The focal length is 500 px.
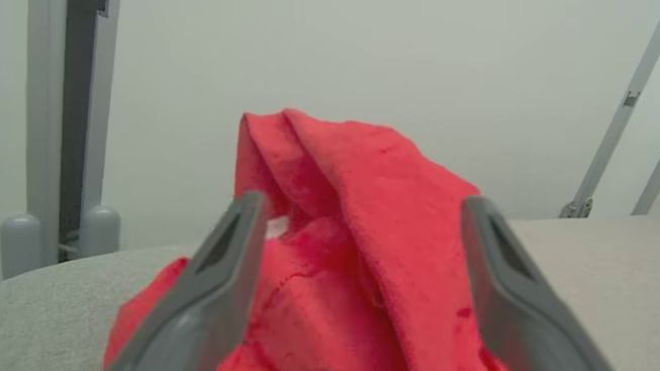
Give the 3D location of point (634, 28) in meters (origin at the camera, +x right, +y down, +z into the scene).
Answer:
(0.619, -0.321, 0.955)

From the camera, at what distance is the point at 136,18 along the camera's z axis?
1.739ft

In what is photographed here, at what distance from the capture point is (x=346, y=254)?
0.182 m

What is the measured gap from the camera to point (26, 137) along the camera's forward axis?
531 mm

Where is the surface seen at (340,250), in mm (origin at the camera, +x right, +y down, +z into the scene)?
(3, 24, 184)

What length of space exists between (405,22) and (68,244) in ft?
1.713

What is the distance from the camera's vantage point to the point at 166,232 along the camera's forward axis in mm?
674

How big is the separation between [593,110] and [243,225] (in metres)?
1.110

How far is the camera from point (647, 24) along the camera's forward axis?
969mm

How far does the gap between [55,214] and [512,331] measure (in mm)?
618

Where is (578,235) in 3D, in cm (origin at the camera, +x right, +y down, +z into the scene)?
(28.7, 5.8, 55.3)

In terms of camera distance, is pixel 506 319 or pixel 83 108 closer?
pixel 506 319

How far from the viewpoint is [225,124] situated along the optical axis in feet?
2.092

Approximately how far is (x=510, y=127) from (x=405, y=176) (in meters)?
0.797

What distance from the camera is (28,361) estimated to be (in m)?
0.271

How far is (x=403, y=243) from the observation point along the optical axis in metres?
0.169

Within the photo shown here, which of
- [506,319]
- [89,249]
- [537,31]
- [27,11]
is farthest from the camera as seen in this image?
[537,31]

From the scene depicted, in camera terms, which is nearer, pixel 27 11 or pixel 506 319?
pixel 506 319

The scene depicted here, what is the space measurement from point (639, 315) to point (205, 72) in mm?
517

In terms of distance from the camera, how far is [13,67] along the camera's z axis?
1.619ft

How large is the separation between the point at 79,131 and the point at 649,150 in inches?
44.90

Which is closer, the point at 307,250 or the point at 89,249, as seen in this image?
the point at 307,250

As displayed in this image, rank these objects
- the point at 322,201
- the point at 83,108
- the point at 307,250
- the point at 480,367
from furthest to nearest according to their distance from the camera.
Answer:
the point at 83,108, the point at 322,201, the point at 307,250, the point at 480,367
